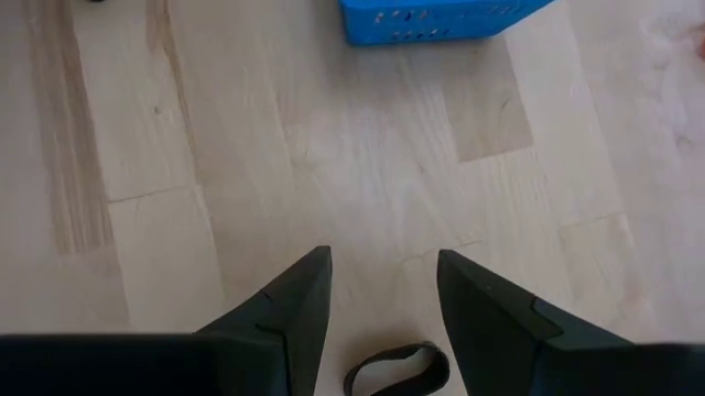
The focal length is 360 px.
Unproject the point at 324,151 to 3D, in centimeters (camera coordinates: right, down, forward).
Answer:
(-1.6, -2.8, 19.6)

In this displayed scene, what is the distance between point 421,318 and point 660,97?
0.21 metres

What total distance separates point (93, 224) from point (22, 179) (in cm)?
4.1

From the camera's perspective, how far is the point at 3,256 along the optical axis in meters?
0.17

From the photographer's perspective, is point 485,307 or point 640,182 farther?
point 640,182

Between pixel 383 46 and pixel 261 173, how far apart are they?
10.1 cm

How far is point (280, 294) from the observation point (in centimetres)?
7.2

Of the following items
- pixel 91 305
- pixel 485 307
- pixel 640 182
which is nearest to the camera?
pixel 485 307

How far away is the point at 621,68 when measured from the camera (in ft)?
0.73

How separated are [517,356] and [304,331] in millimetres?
40

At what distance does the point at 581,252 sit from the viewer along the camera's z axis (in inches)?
8.20

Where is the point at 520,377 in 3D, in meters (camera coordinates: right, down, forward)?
(0.030, 0.032, 0.064)

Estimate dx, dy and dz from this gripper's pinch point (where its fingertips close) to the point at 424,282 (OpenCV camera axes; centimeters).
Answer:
(2.9, 2.6, 8.6)

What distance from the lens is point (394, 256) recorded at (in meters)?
0.20

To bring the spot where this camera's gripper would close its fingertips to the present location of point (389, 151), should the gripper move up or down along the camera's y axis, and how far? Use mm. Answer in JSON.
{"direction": "up", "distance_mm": 47}

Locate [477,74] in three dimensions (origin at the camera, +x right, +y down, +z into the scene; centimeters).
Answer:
(7.4, -7.6, 21.1)

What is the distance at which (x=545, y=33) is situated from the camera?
21.9 centimetres

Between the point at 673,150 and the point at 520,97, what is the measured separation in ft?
0.35

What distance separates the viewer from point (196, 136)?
188 mm

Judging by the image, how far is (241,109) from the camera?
19.3 cm

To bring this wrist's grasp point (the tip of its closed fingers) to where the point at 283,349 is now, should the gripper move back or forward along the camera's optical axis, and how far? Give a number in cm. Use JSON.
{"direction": "back", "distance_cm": 5.2}

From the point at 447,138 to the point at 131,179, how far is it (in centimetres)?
17.2

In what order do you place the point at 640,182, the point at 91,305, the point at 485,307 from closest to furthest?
the point at 485,307, the point at 91,305, the point at 640,182

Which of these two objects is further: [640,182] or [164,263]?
[640,182]

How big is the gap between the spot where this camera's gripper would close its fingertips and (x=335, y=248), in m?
0.09

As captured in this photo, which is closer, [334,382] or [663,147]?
[334,382]

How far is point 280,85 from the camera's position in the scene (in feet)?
0.65
